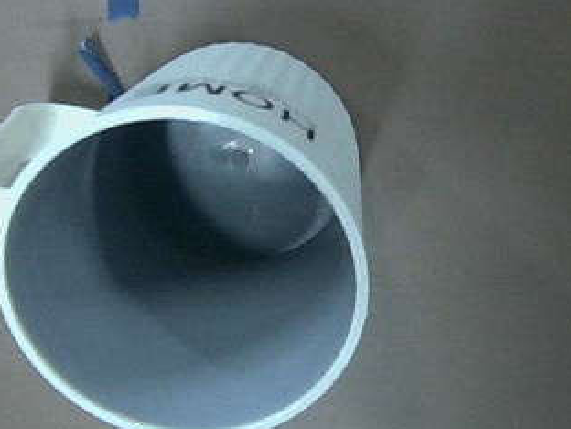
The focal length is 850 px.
1. Depth reading at pixel <101, 184>?
25.2cm
2. Depth reading at the cup located at <189, 263>?
28.6cm
3. Depth reading at pixel <165, 428>?
20.8cm
4. Depth reading at pixel <264, 164>?
28.2cm
5. Depth reading at pixel <108, 418>?
20.7cm
6. Depth reading at pixel <377, 395>?
31.1cm
7. From this vantage point, how far off is pixel <458, 145>?
27.4cm
